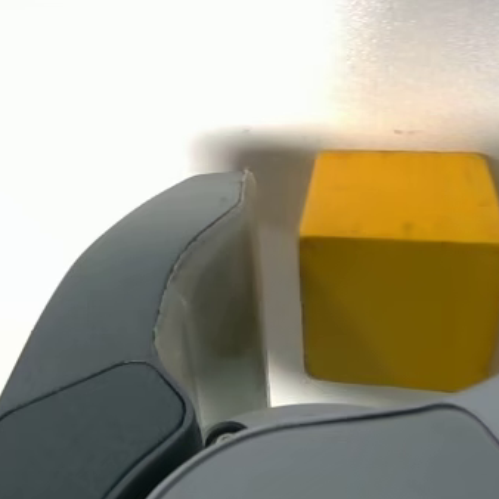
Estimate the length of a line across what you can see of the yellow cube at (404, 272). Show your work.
Real size: about 5.4 cm
Edge pixels: (402, 386), (408, 152)
Size in pixels = sqrt((408 - 402)^2 + (386 - 152)^2) = 234 px
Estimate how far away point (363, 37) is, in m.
0.128
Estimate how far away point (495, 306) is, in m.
0.110
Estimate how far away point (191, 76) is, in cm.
14.1
